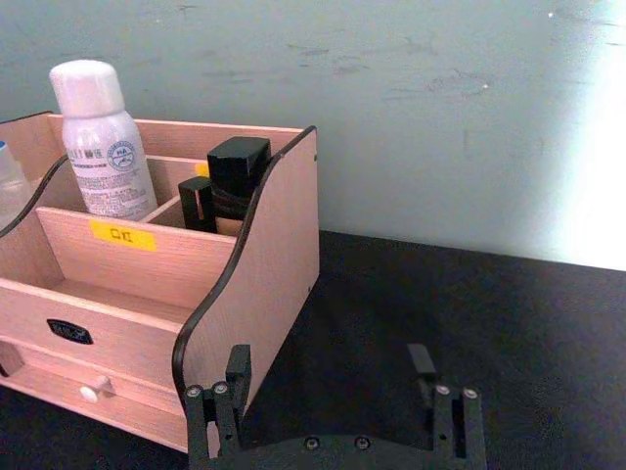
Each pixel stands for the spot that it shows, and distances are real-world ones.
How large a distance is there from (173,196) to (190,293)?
0.09 meters

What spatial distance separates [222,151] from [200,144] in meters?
0.12

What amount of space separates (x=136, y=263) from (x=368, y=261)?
0.686ft

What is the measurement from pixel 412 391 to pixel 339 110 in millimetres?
257

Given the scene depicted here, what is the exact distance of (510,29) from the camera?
30.0 cm

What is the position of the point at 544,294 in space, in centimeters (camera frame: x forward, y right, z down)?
(32.4, 19.8, 5.0)

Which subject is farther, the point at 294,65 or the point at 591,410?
the point at 294,65

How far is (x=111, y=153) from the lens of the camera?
0.23 metres

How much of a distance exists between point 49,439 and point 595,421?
326mm

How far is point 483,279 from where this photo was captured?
1.126 feet

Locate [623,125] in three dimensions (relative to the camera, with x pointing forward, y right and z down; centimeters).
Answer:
(30.8, 25.3, -8.8)

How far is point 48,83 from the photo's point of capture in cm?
46.7

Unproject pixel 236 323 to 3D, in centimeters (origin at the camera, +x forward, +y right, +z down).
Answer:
(20.9, -4.0, 4.8)

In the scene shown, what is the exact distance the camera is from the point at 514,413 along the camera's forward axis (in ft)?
0.76

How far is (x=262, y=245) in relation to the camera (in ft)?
0.74

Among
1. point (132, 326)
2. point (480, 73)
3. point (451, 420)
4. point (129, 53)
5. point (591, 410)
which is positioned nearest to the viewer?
point (451, 420)

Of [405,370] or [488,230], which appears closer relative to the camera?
[405,370]

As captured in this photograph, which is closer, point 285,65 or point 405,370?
point 405,370

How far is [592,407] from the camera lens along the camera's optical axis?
0.23 metres

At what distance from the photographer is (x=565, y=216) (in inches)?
14.00

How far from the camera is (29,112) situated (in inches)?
19.64

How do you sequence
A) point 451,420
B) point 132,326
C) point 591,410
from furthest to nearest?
point 591,410
point 132,326
point 451,420

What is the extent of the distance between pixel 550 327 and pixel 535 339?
20 mm
